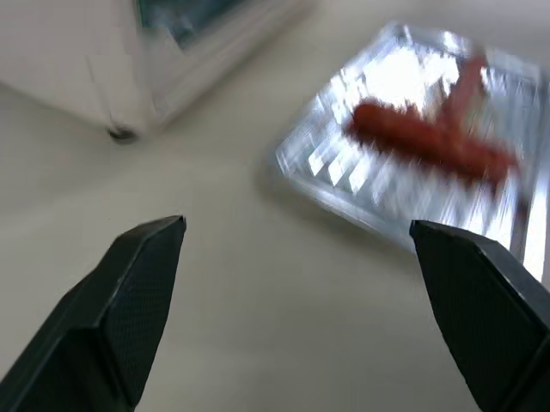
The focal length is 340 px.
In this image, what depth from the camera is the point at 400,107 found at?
0.762 ft

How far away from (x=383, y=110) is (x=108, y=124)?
0.171m

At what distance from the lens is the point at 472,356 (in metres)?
0.070

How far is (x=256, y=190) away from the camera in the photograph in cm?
18.4

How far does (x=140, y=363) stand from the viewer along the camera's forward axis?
0.068 metres

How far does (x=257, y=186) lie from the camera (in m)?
0.186

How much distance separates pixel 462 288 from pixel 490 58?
28.1 cm

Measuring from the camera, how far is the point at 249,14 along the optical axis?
23.1 centimetres

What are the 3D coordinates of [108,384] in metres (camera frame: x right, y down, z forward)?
(-0.030, 0.033, 0.061)

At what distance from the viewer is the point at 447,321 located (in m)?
0.079

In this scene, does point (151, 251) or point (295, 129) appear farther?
point (295, 129)

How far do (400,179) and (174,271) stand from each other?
0.490 feet

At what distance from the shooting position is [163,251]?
81 mm

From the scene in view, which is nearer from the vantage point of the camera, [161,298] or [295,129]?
[161,298]

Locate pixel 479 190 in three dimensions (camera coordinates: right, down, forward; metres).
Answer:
(0.118, -0.010, 0.193)

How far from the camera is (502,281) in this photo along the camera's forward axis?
0.063 m

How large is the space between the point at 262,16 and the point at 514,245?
0.720 feet

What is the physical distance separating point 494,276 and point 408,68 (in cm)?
24.6

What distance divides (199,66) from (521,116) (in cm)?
22.1

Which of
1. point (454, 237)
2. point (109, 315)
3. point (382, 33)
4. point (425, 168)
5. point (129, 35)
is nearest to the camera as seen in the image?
point (109, 315)

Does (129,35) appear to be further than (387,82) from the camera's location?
No

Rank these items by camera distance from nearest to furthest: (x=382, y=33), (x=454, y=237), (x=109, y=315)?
(x=109, y=315)
(x=454, y=237)
(x=382, y=33)

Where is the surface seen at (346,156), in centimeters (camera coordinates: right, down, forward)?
(4.4, -3.1, 20.7)
